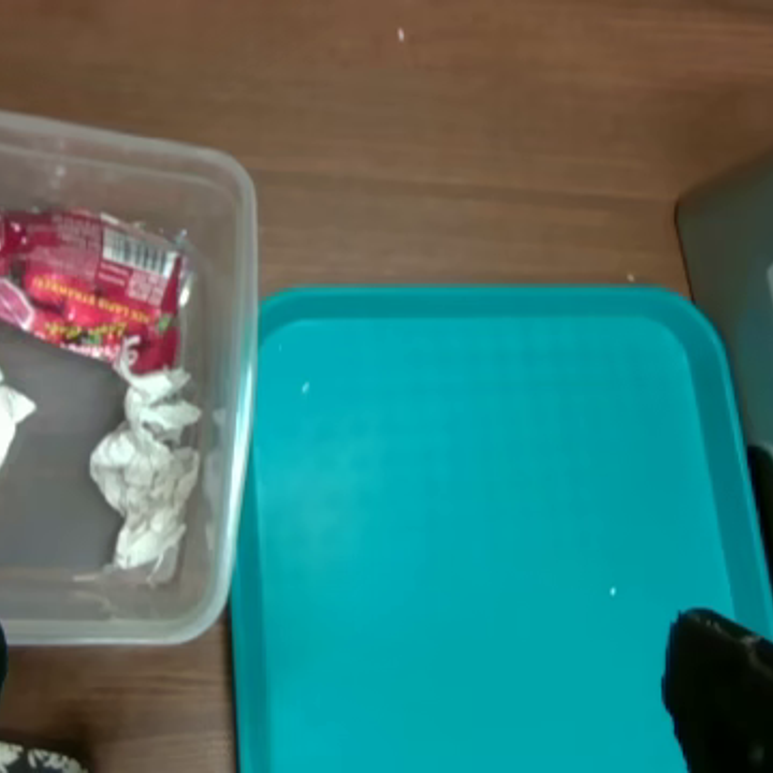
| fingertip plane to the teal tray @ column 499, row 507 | 24.2 cm |
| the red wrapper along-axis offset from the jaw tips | 24.9 cm |
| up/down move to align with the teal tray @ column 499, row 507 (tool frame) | down 15.3 cm |
